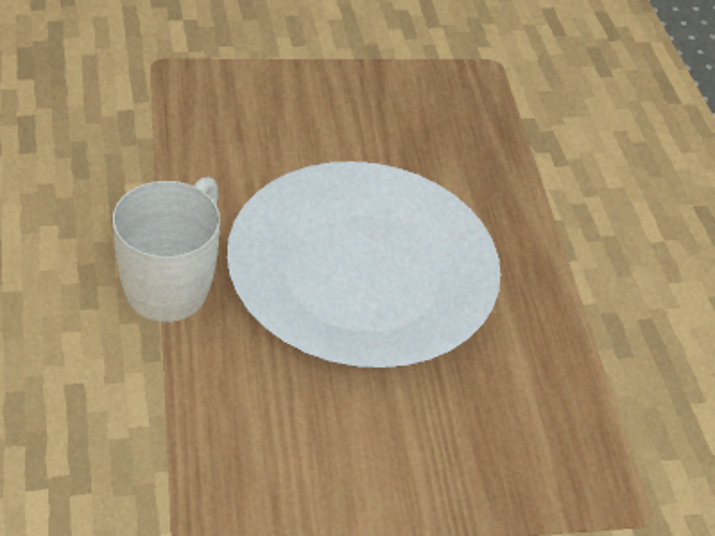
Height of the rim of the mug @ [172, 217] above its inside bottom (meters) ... 0.074
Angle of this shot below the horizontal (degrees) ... 48
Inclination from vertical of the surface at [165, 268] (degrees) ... 1
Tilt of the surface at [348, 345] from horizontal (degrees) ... 22
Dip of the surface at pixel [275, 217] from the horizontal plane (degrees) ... 22
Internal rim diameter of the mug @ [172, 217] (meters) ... 0.070
